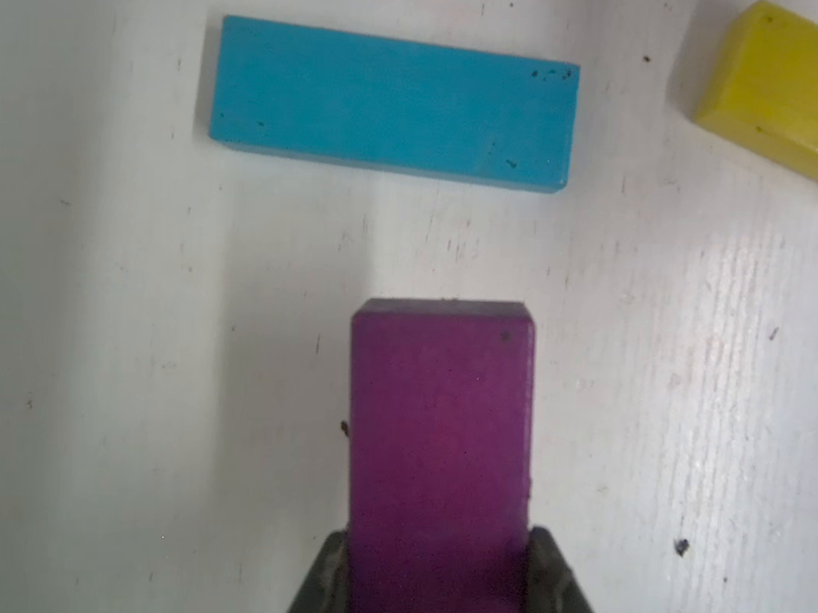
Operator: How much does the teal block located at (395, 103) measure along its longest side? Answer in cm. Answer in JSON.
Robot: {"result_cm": 9.0}
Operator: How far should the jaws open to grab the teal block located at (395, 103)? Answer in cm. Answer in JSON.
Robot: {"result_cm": 3.0}
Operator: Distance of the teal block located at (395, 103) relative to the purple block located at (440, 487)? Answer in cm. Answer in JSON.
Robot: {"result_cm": 8.5}
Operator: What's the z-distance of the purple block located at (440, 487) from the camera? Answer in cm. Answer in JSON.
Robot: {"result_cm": 8.3}
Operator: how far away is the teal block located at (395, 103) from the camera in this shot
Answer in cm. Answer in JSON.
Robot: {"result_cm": 13.1}
